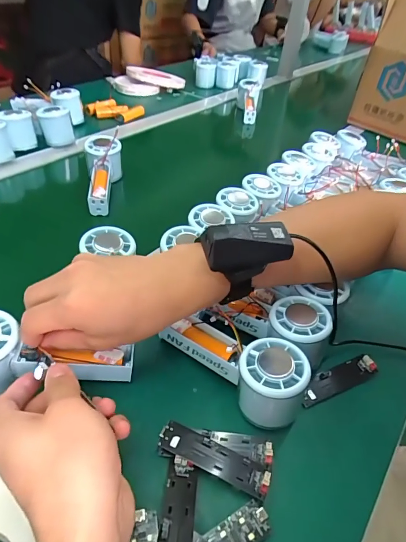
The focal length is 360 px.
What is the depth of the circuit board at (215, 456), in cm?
28.6
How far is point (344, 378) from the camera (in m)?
0.347
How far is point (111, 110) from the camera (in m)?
0.778
